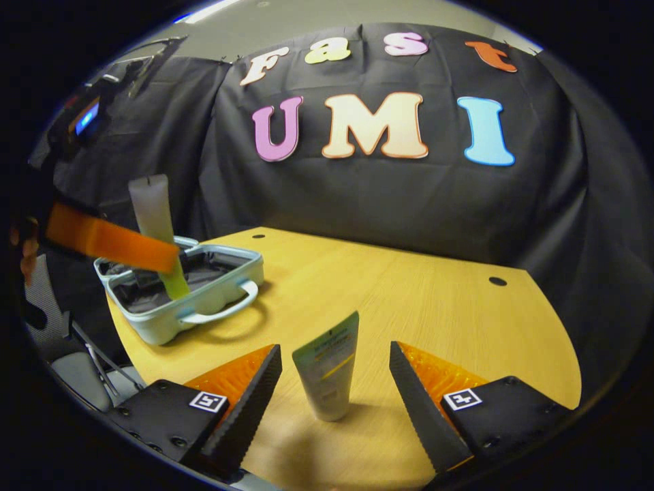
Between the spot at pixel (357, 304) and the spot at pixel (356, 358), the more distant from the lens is the spot at pixel (357, 304).
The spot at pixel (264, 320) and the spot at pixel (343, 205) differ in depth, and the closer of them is the spot at pixel (264, 320).
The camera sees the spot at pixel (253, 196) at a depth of 94cm.
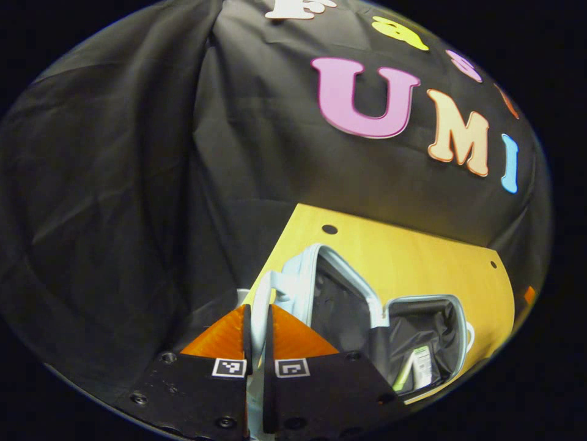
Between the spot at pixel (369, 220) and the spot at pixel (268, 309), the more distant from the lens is the spot at pixel (369, 220).
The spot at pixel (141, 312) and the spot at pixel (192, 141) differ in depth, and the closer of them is the spot at pixel (141, 312).
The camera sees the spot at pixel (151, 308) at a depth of 43cm.
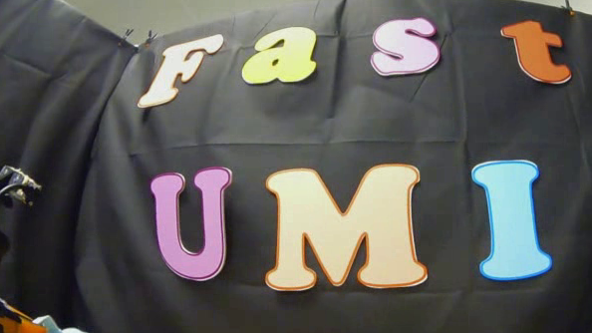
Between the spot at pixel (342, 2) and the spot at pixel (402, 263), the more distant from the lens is the spot at pixel (342, 2).
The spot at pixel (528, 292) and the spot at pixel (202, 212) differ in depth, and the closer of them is the spot at pixel (528, 292).
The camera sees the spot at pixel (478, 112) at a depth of 68cm.
